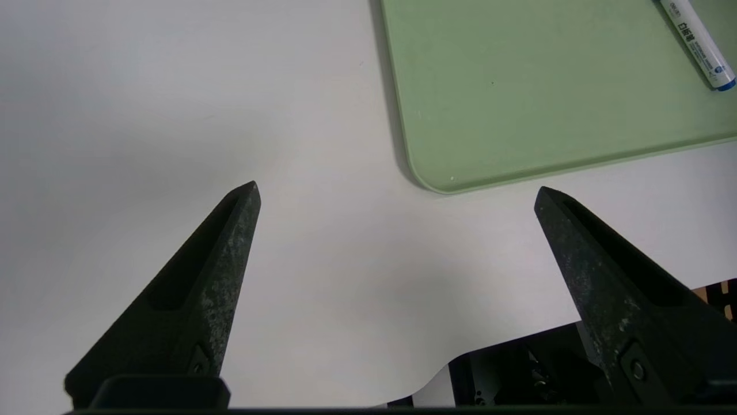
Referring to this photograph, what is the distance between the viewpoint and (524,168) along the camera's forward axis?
1.063 feet

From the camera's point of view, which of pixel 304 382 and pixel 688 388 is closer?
pixel 688 388

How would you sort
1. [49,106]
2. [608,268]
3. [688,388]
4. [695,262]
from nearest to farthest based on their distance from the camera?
[688,388] → [608,268] → [49,106] → [695,262]

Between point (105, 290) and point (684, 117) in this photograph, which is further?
point (684, 117)

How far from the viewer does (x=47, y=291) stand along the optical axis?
26.7 centimetres

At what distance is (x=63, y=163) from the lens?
0.868ft

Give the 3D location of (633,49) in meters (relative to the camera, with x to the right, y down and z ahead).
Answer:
(0.244, -0.147, 0.337)

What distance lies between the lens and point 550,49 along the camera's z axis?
323mm

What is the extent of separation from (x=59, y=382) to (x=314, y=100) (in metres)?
0.283

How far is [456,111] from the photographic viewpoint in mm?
311

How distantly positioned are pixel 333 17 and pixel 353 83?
0.053 meters

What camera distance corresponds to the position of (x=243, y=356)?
293 millimetres

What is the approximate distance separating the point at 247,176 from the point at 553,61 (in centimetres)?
27.9

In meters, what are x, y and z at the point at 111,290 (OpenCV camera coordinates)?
(-0.191, 0.060, 0.274)

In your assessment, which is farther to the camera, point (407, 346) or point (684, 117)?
point (684, 117)

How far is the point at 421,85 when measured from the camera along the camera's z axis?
0.305 metres

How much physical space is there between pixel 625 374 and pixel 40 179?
0.348m

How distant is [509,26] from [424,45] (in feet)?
0.259

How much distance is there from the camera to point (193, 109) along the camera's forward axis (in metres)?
0.278

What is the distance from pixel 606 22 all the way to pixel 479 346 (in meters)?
0.311

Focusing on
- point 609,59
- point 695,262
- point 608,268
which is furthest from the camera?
point 695,262

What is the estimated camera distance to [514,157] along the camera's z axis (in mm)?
322

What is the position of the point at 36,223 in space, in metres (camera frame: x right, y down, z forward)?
(-0.238, 0.009, 0.263)
